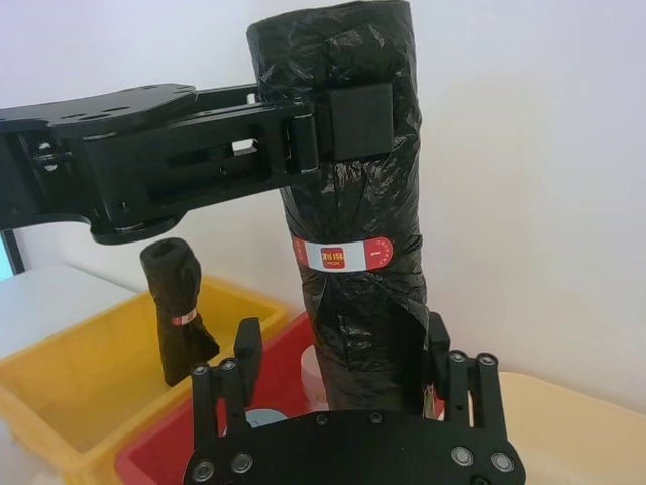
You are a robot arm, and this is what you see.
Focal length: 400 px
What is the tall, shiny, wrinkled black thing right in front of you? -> It looks like a roll of black plastic bags with a paper band around it.
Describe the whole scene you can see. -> A black roll with a red and white band is upright close to the camera, between black gripper parts. Behind it are a yellow bin with a smaller-looking black roll standing at it, a red bin holding a few items, and a pale tan surface or container on the right. The background is a plain, light-coloured wall.
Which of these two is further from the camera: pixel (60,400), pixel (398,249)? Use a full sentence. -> Comparing pixel (398,249) and pixel (60,400), the more distant object is pixel (60,400).
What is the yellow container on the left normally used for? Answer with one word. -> Storage
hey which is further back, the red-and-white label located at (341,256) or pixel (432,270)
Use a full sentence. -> In terms of distance to the camera, between the red-and-white label located at (341,256) and pixel (432,270) the larger belongs to pixel (432,270).
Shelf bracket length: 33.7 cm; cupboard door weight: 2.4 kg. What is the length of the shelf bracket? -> 33.7 cm
